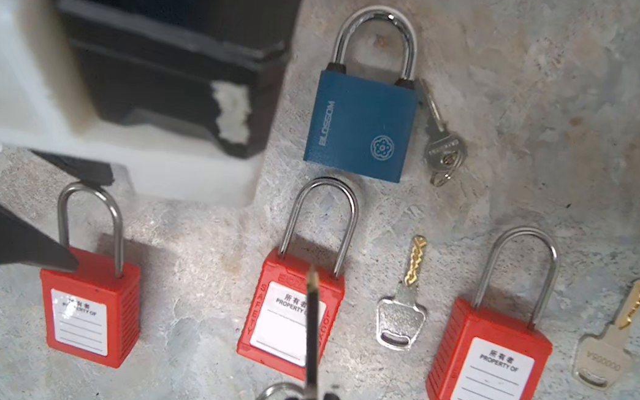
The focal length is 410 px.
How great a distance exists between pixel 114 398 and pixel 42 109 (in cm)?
20.7

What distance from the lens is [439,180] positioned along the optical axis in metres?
0.197

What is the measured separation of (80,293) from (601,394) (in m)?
0.250

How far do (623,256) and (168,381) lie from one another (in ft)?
0.752

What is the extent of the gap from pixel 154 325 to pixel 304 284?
88 mm

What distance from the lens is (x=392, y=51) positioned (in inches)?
7.51

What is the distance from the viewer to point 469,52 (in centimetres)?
18.9

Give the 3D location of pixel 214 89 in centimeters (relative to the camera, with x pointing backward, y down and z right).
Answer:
(-5.8, -1.5, -1.5)

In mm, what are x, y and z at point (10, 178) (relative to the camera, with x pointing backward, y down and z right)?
(-208, -11, -162)

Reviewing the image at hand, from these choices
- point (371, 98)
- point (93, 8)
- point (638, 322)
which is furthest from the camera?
point (638, 322)

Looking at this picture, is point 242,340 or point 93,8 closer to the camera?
point 93,8

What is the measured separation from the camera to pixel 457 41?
0.189m

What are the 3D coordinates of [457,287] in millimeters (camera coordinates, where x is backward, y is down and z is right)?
(-203, 39, 65)

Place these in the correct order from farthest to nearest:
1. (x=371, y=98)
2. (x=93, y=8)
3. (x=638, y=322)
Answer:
1. (x=638, y=322)
2. (x=371, y=98)
3. (x=93, y=8)

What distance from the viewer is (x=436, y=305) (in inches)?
8.07

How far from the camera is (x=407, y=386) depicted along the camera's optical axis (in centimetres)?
21.1

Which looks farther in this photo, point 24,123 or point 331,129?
point 331,129

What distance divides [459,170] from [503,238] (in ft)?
0.113

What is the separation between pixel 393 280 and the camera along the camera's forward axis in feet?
0.671

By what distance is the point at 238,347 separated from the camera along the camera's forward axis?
192 mm

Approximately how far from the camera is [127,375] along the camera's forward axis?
0.219 m

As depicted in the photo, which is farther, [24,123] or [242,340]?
[242,340]

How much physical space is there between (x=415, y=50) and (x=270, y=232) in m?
0.106
